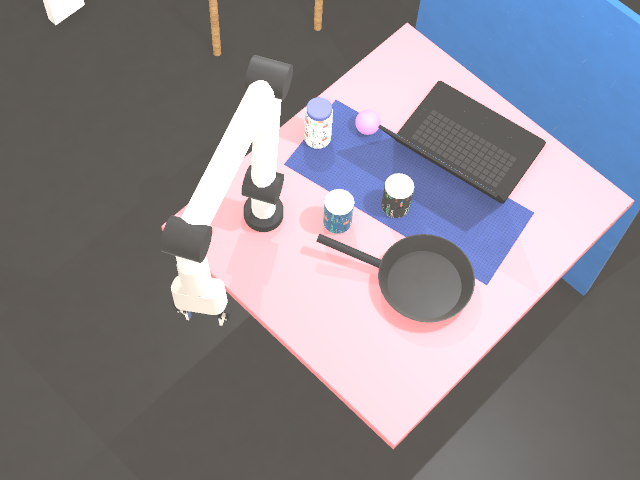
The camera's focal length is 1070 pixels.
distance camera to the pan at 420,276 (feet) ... 9
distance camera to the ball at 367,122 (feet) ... 9
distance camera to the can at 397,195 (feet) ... 9
